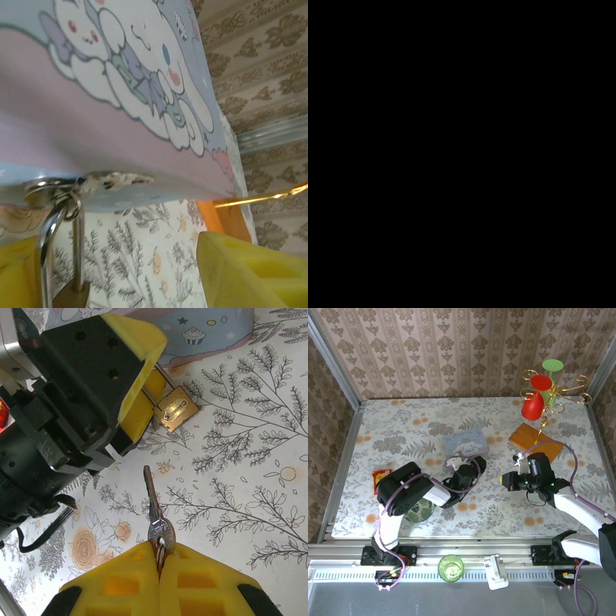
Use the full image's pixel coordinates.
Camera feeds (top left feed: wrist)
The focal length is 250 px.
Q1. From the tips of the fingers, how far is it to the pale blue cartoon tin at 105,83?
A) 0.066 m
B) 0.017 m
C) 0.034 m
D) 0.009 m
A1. A

